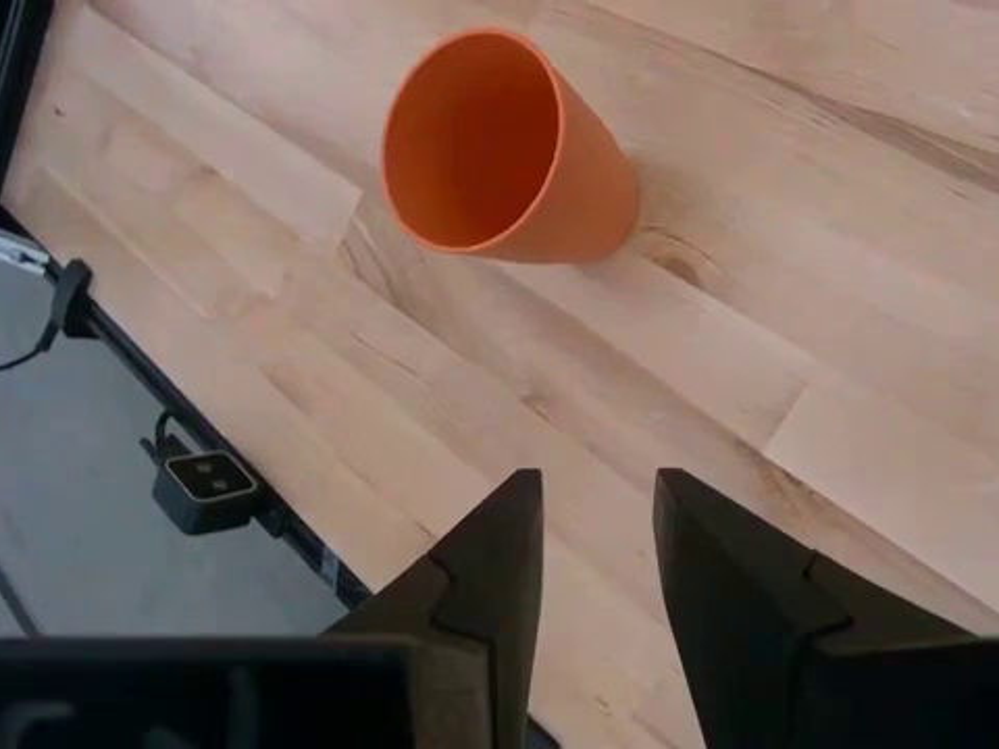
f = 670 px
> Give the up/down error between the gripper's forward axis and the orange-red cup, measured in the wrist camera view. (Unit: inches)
1.3 up
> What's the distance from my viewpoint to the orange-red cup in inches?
12.4
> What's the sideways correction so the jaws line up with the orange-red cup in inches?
1.0 to the left
